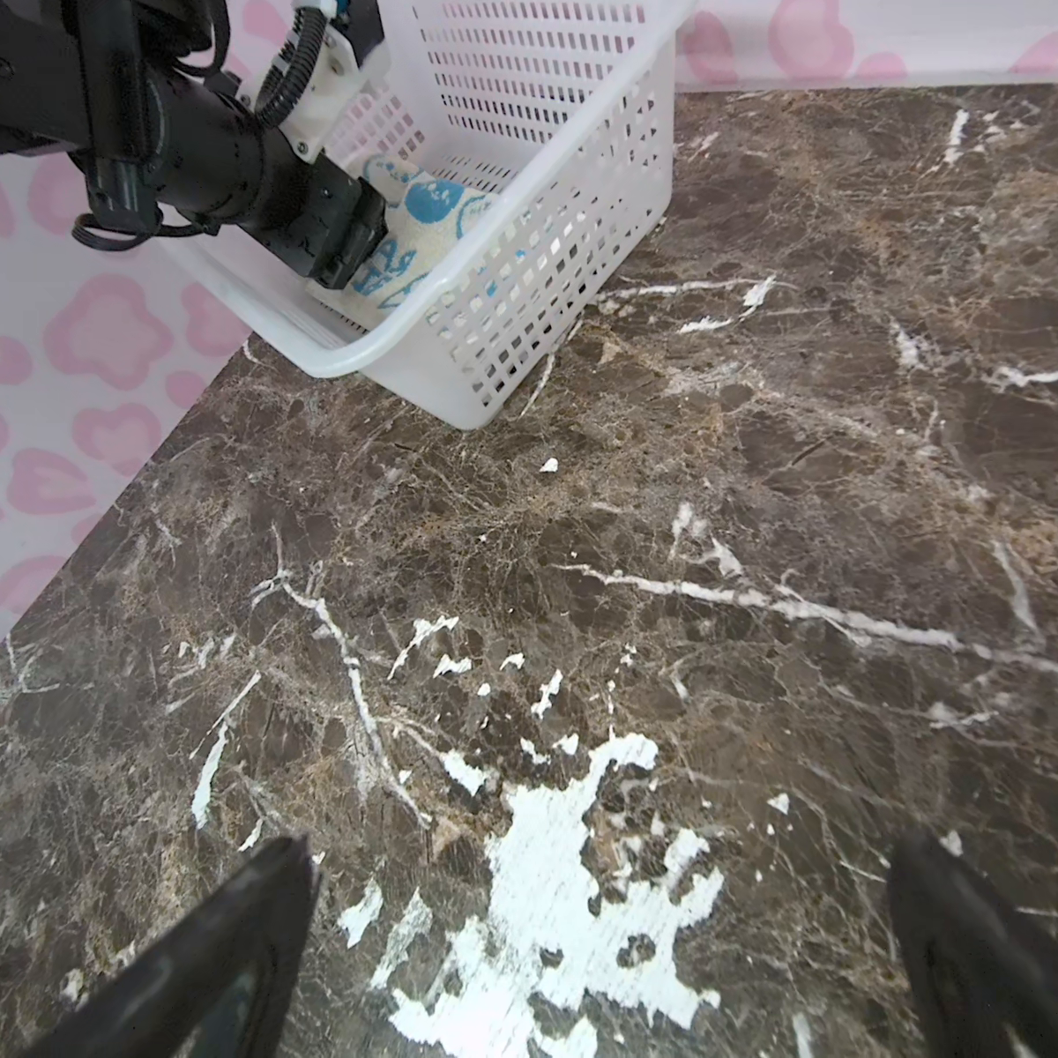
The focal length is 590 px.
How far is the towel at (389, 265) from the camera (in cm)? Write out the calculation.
Physical size ≈ 12.9 cm
Endpoints: (361, 326), (432, 176)
Size in the image = √((432 − 361)² + (326 − 176)²) = 166 px
Distance from the camera = focal length × physical size ÷ size in the image = 590 × 12.9 ÷ 166 = 45.8 cm
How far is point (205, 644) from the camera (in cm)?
36.8
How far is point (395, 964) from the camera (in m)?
0.239
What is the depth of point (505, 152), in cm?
47.3
